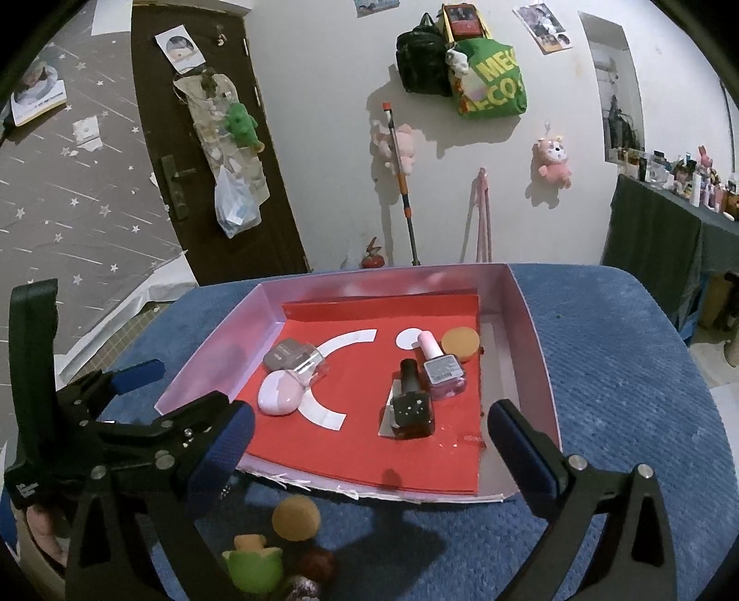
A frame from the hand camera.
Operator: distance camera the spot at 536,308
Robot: 30.7cm.
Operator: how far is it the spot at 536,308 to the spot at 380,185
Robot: 123.4cm.
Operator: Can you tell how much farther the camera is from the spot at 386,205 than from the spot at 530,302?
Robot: 106.8cm.
